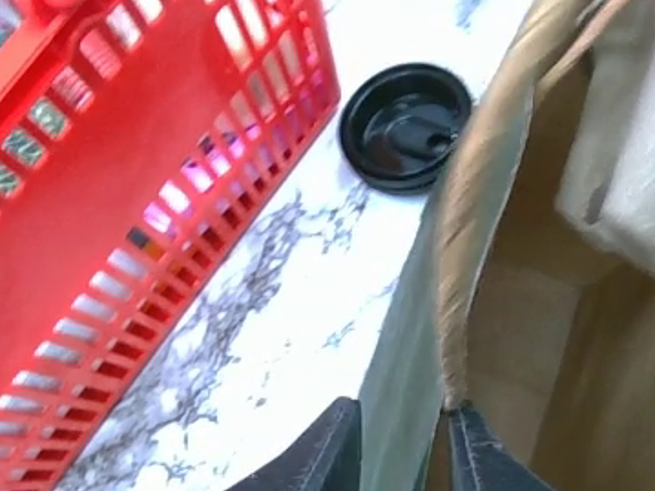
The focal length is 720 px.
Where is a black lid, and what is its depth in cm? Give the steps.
Pixel: (402, 123)
Edge pixels: (371, 185), (428, 65)
Size in the image = √((428 − 371)² + (185 − 65)²) = 133 px
Real size ≈ 8.9 cm
Distance from the camera = focal length × real size ÷ size in the image = 720 × 8.9 ÷ 133 = 48.2 cm
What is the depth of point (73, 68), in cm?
28.6
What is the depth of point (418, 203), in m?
0.475
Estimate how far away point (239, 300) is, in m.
0.475
